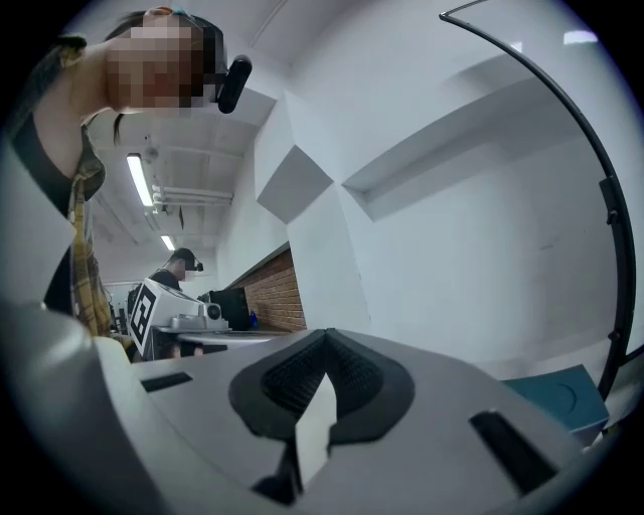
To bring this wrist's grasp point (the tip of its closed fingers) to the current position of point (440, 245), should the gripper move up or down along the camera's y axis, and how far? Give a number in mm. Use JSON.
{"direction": "up", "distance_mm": 84}

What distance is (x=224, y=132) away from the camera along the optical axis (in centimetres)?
135.7

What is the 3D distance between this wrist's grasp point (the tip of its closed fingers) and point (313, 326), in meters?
0.62

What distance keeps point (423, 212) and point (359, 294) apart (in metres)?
0.36

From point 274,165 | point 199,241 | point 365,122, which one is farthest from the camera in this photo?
point 199,241

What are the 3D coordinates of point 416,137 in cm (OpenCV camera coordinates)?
(27.8, -35.5, 34.8)

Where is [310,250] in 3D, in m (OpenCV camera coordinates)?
(-0.058, -0.018, 0.656)

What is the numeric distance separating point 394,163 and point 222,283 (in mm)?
3939

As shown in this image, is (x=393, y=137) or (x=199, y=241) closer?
(x=393, y=137)

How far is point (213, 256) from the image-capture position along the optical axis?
4152 millimetres

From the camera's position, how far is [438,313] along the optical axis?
0.45 metres

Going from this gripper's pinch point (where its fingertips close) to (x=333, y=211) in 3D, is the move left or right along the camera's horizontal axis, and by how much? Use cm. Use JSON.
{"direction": "right", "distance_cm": 4.3}

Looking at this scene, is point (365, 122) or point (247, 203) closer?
point (365, 122)

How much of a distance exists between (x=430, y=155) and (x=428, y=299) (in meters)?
0.52

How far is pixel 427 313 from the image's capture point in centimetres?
47.5

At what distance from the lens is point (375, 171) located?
507 mm

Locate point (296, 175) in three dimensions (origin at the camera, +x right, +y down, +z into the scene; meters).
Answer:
(-0.109, -0.318, 0.562)

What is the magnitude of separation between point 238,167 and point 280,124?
189.7cm

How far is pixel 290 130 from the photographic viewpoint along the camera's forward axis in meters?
0.48

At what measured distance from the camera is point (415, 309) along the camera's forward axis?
0.51m

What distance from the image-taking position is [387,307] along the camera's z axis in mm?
560

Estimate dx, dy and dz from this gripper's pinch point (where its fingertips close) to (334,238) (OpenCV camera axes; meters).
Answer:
(0.047, -0.112, 0.446)

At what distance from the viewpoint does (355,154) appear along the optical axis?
49.0cm

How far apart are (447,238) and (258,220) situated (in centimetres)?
136.0

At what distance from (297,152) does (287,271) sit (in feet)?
2.99

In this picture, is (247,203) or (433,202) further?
(247,203)

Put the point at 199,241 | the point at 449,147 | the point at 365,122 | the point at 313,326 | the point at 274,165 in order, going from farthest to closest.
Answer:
the point at 199,241
the point at 313,326
the point at 274,165
the point at 365,122
the point at 449,147
